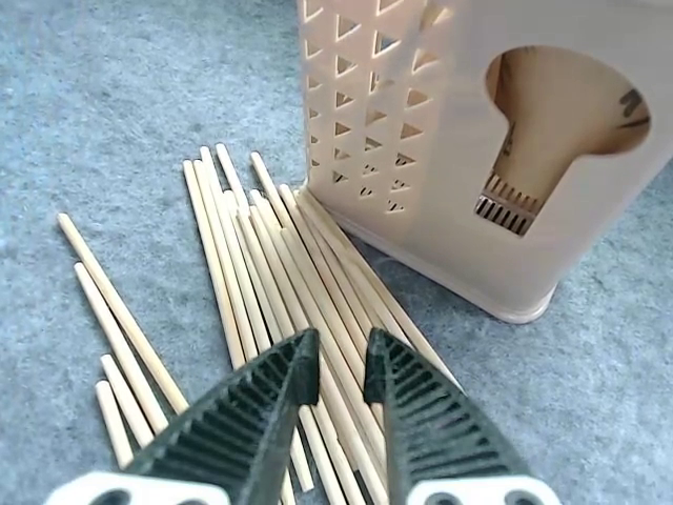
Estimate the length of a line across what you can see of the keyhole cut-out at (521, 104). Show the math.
True size ≈ 4.4 cm
Edge pixels: (490, 65), (568, 165)
Size in pixels = √((568 - 490)² + (165 - 65)²) = 127 px
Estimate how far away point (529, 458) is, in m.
0.20
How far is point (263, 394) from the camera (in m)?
0.11
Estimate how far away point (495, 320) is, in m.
0.23
